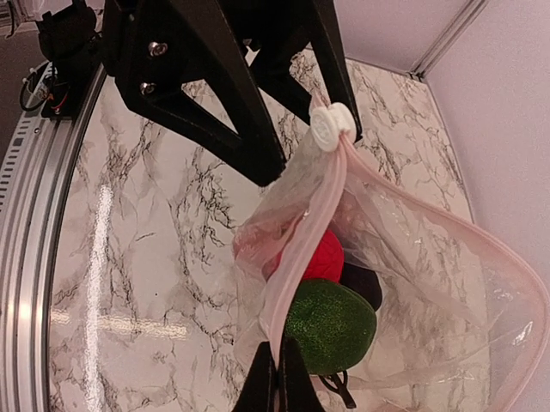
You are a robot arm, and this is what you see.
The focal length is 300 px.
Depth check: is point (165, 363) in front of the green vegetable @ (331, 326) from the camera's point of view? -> no
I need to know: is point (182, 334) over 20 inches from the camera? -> no
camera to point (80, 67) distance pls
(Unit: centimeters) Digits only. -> 37.6
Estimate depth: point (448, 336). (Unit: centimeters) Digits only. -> 39.2
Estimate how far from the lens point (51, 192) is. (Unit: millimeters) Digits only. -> 333
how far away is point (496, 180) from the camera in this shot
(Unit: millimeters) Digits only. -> 466
